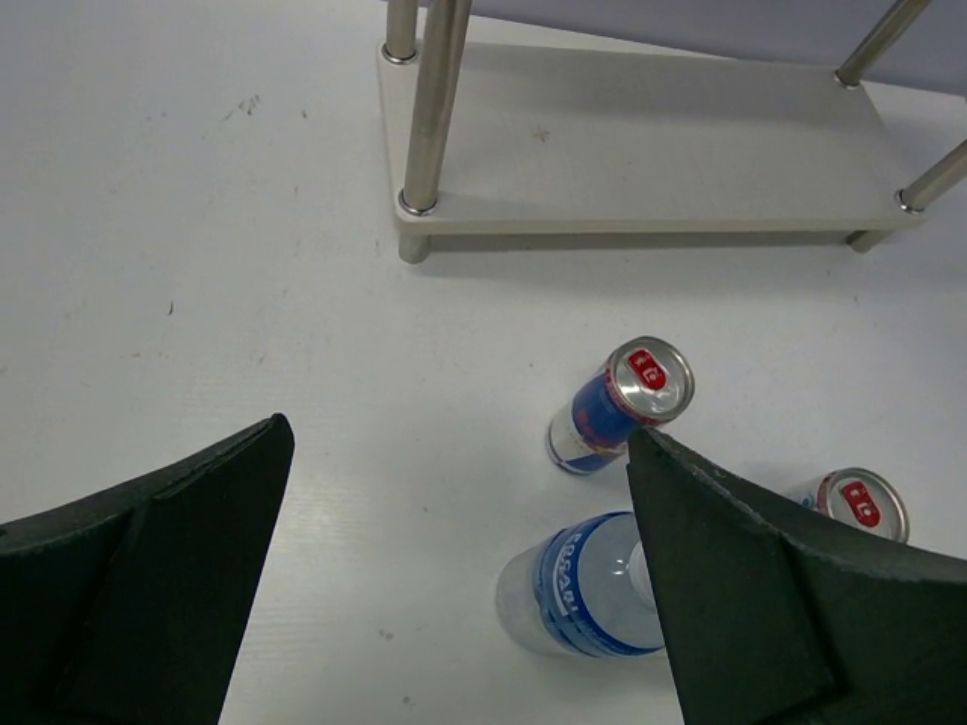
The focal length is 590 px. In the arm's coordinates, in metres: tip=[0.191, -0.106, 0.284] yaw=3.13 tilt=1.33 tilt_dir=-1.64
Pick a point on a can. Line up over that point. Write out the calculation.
Can: pixel (642, 385)
Spot straight below the gripper: (385, 565)
Gap right in the picture ≈ 0.128 m
Gap up in the picture ≈ 0.086 m
Picture right, in the arm's axes = (cos(yaw), sin(yaw)) = (cos(3.13), sin(3.13)) = (-1.000, 0.012)
Picture up, in the arm's axes = (-sin(yaw), cos(yaw)) = (-0.012, -1.000)
Move = gap right × picture right + gap up × picture up = 0.128 × (-1.000, 0.012) + 0.086 × (-0.012, -1.000) = (-0.129, -0.084) m
New position = tip + move = (0.191, -0.106) + (-0.129, -0.084) = (0.062, -0.190) m
Distance to move = √((-0.129)² + (-0.084)²) = 0.154 m
Lined up already (within 0.02 m)? 0.154 ≥ 0.02, so no
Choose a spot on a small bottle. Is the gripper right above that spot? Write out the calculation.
Small bottle: pixel (576, 595)
Spot straight below the gripper: (385, 565)
Gap right in the picture ≈ 0.074 m
Gap up in the picture ≈ -0.028 m
Picture right, in the arm's axes = (cos(yaw), sin(yaw)) = (cos(3.13), sin(3.13)) = (-1.000, 0.012)
Picture up, in the arm's axes = (-sin(yaw), cos(yaw)) = (-0.012, -1.000)
Move = gap right × picture right + gap up × picture up = 0.074 × (-1.000, 0.012) + (-0.028) × (-0.012, -1.000) = (-0.074, 0.029) m
New position = tip + move = (0.191, -0.106) + (-0.074, 0.029) = (0.117, -0.077) m
Distance to move = √((-0.074)² + 0.029²) = 0.079 m
Lined up (within 0.02 m)? 0.079 ≥ 0.02, so no
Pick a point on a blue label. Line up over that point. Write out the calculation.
Blue label: pixel (602, 423)
Spot straight below the gripper: (385, 565)
Gap right in the picture ≈ 0.117 m
Gap up in the picture ≈ 0.075 m
Picture right, in the arm's axes = (cos(yaw), sin(yaw)) = (cos(3.13), sin(3.13)) = (-1.000, 0.012)
Picture up, in the arm's axes = (-sin(yaw), cos(yaw)) = (-0.012, -1.000)
Move = gap right × picture right + gap up × picture up = 0.117 × (-1.000, 0.012) + 0.075 × (-0.012, -1.000) = (-0.118, -0.074) m
New position = tip + move = (0.191, -0.106) + (-0.118, -0.074) = (0.073, -0.180) m
Distance to move = √((-0.118)² + (-0.074)²) = 0.139 m
Lined up already (within 0.02 m)? 0.139 ≥ 0.02, so no
